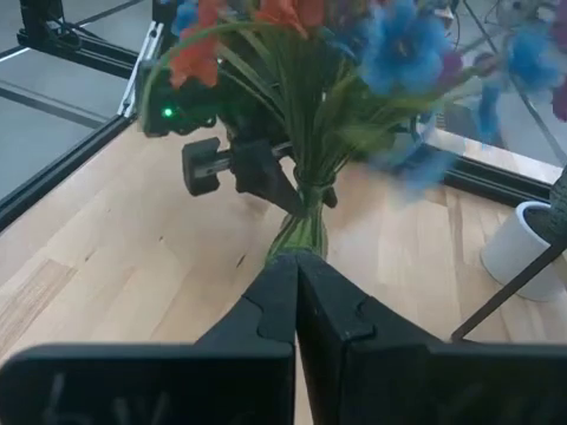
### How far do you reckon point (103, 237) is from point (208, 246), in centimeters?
10.8 cm

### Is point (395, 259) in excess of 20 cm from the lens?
yes

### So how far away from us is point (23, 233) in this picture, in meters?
0.364 m

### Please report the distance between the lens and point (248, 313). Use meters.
0.070 m

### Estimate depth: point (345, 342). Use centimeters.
6.2 cm

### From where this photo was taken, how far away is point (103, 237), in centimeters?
38.2 cm

